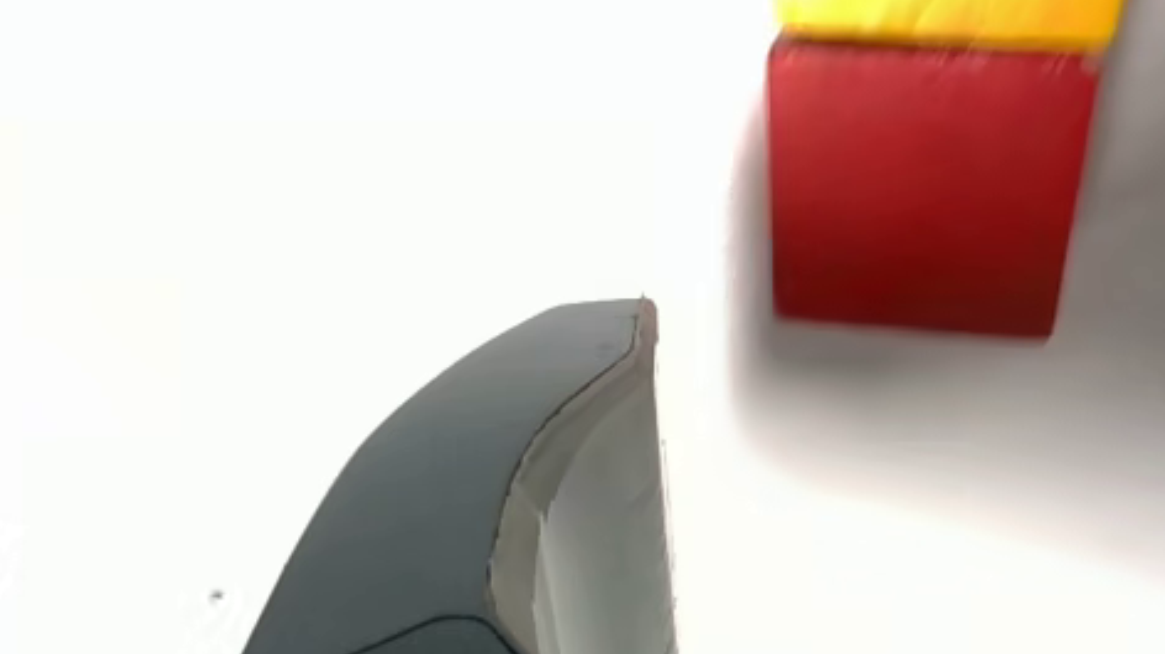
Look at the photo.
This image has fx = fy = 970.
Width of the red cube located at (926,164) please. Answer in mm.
roughly 38mm
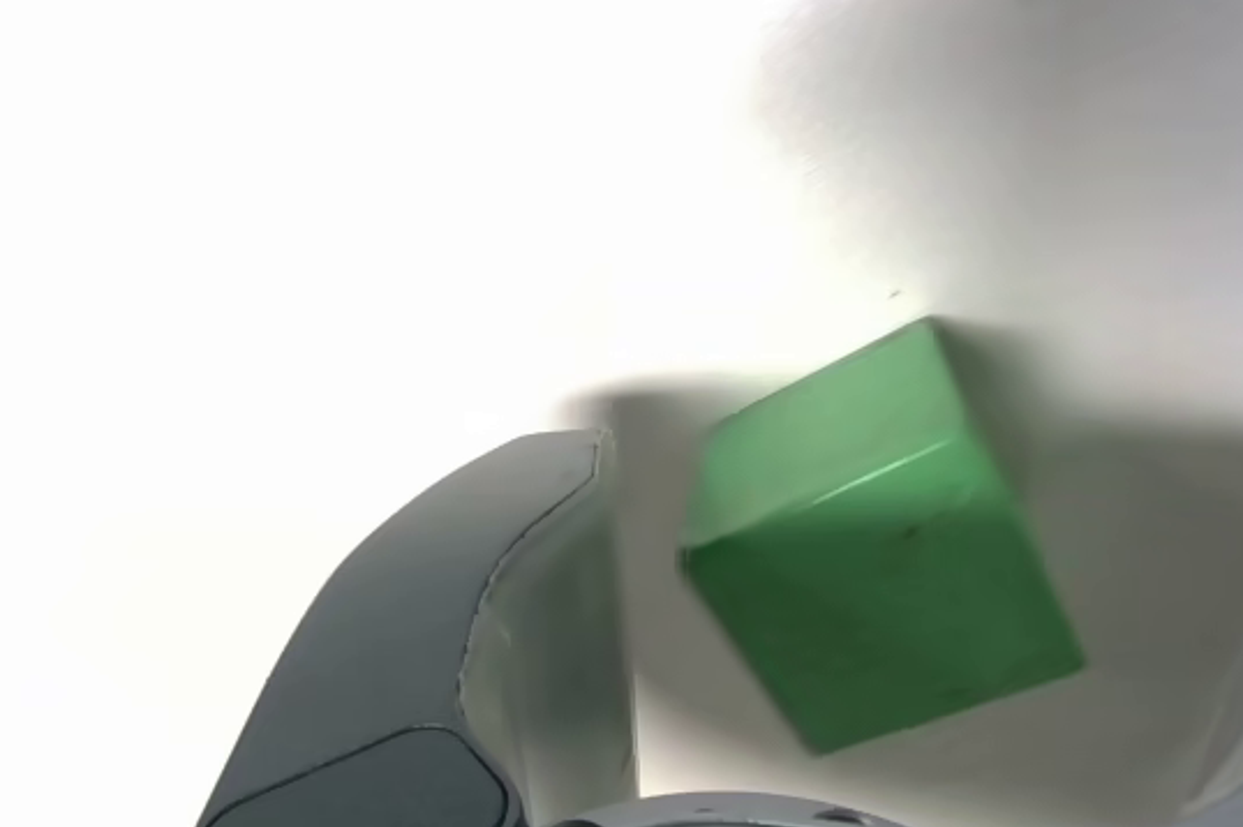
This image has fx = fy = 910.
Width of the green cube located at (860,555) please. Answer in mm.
roughly 38mm
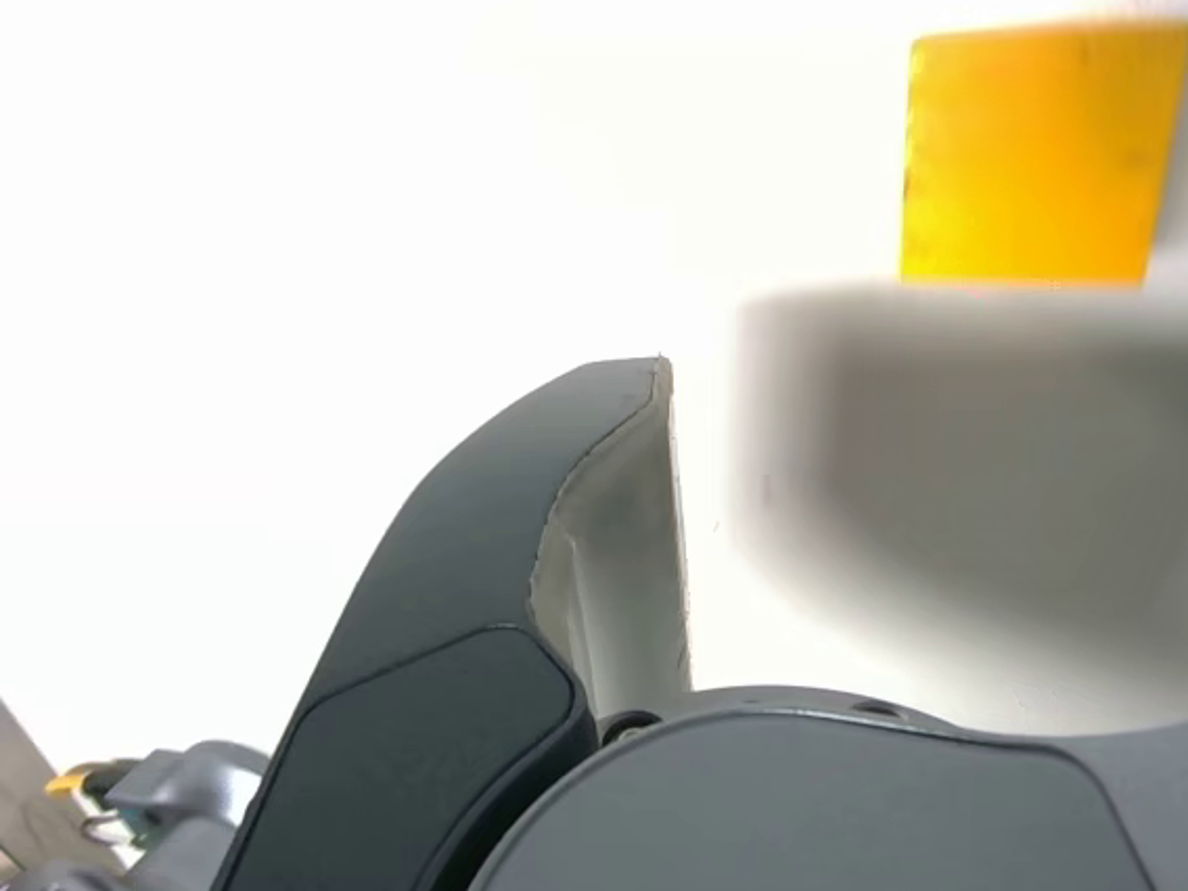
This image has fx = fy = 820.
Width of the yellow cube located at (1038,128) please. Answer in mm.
roughly 41mm
